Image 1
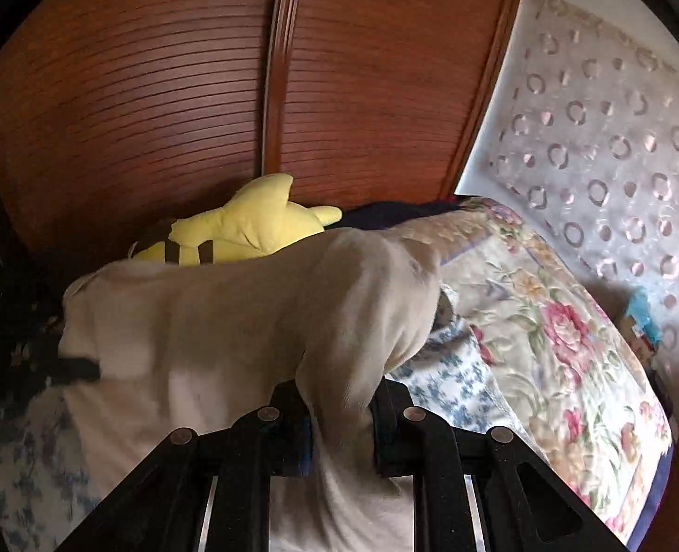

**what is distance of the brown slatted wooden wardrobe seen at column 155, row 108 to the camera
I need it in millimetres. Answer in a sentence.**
The brown slatted wooden wardrobe seen at column 155, row 108 sits 432 mm from the camera.

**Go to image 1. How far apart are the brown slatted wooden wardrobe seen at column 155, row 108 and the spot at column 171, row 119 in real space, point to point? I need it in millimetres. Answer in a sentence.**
The brown slatted wooden wardrobe seen at column 155, row 108 and the spot at column 171, row 119 sit about 50 mm from each other.

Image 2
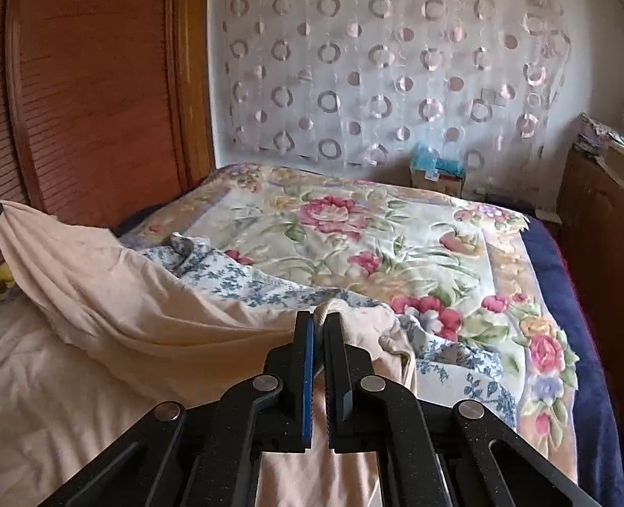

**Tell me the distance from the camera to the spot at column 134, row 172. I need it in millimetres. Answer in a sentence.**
From the viewpoint of this photo, the spot at column 134, row 172 is 1026 mm away.

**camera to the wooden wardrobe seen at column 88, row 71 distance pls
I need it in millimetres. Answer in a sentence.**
In this image, the depth of the wooden wardrobe seen at column 88, row 71 is roughly 696 mm.

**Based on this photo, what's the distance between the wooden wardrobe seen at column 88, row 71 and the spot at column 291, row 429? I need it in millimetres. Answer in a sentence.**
Between the wooden wardrobe seen at column 88, row 71 and the spot at column 291, row 429, the distance is 1118 mm.

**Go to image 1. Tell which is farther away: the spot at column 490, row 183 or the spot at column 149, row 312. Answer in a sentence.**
Comparing the spot at column 149, row 312 and the spot at column 490, row 183, the more distant object is the spot at column 490, row 183.

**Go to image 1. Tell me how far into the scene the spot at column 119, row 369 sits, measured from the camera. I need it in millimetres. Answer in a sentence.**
The depth of the spot at column 119, row 369 is 130 mm.

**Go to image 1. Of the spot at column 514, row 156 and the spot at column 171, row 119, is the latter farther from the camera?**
No

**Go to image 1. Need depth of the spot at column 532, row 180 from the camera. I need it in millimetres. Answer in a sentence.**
From where the picture was taken, the spot at column 532, row 180 is about 1453 mm away.

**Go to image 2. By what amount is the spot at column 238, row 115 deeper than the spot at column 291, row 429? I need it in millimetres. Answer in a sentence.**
Compared with the spot at column 291, row 429, the spot at column 238, row 115 is farther from the lens by 1998 mm.

